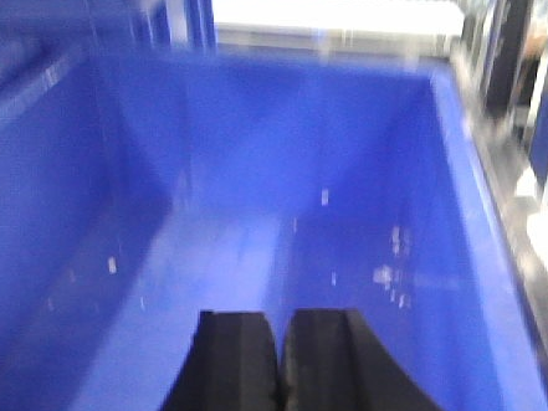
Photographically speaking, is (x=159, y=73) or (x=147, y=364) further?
(x=159, y=73)

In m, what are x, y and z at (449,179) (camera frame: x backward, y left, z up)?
(-0.406, -0.115, 0.017)

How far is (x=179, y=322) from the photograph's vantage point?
516mm

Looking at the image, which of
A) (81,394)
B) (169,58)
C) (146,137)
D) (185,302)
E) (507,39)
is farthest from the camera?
(507,39)

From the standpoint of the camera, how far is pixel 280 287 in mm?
556

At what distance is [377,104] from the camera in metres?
0.574

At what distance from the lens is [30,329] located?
50.4 cm

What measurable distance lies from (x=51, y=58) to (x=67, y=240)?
184mm

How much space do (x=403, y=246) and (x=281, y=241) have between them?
0.389 feet

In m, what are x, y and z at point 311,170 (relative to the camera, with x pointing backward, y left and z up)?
(-0.619, -0.038, 0.035)

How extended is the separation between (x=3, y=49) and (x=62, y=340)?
29.1 centimetres

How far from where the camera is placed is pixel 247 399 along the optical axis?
3.46 inches

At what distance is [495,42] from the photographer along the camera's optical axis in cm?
88.7

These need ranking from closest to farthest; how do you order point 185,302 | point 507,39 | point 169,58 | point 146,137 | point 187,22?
point 185,302 < point 169,58 < point 146,137 < point 187,22 < point 507,39

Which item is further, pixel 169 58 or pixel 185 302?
pixel 169 58

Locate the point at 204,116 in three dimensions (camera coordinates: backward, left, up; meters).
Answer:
(-0.603, 0.068, 0.088)

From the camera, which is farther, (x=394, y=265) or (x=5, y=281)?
(x=394, y=265)

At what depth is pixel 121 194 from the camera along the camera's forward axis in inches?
26.02

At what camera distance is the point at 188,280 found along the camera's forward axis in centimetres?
56.1

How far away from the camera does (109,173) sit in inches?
25.48

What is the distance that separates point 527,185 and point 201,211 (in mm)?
368

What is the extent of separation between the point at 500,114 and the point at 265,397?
905mm

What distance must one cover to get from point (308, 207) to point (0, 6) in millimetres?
363
